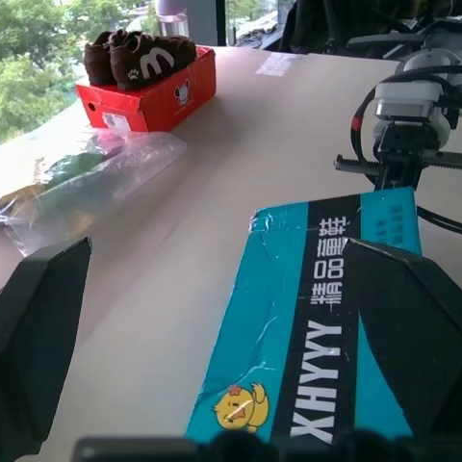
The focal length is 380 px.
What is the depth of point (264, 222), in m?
0.339
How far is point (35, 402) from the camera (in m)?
0.066
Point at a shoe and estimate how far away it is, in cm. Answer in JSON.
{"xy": [142, 58], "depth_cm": 56.6}
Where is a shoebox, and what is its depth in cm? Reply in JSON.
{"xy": [155, 108], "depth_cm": 59.1}
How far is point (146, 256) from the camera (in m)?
0.455
